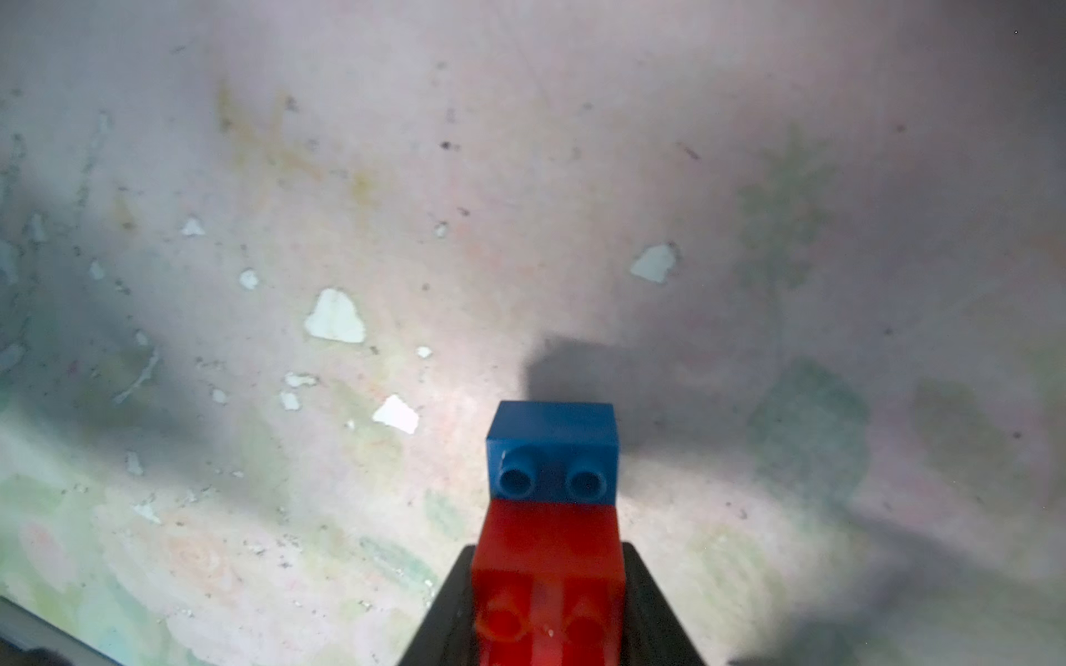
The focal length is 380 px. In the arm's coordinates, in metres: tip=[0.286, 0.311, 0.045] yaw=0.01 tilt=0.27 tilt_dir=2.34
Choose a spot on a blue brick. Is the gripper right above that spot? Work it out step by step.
Blue brick: pixel (553, 439)
Spot straight below the gripper: (538, 557)
Offset right in the image ≈ 0.002 m
Offset up in the image ≈ 0.029 m
Image right, in the arm's axes = (cos(yaw), sin(yaw)) = (cos(0.01), sin(0.01)) = (1.000, 0.010)
Image up, in the arm's axes = (-sin(yaw), cos(yaw)) = (-0.010, 1.000)
Move = offset right × image right + offset up × image up = 0.002 × (1.000, 0.010) + 0.029 × (-0.010, 1.000) = (0.002, 0.029) m
Goal = tip + move = (0.286, 0.311) + (0.002, 0.029) = (0.288, 0.340) m
Distance to move = √(0.002² + 0.029²) = 0.029 m
Lined up (within 0.02 m)? 0.029 ≥ 0.02, so no
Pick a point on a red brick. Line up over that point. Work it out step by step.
Red brick: pixel (548, 539)
Spot straight below the gripper: (538, 557)
Offset right in the image ≈ 0.003 m
Offset up in the image ≈ 0.012 m
Image right, in the arm's axes = (cos(yaw), sin(yaw)) = (cos(0.01), sin(0.01)) = (1.000, 0.010)
Image up, in the arm's axes = (-sin(yaw), cos(yaw)) = (-0.010, 1.000)
Move = offset right × image right + offset up × image up = 0.003 × (1.000, 0.010) + 0.012 × (-0.010, 1.000) = (0.003, 0.012) m
Goal = tip + move = (0.286, 0.311) + (0.003, 0.012) = (0.289, 0.323) m
Distance to move = √(0.003² + 0.012²) = 0.012 m
Lined up before the move (within 0.02 m)? 0.012 < 0.02, so yes
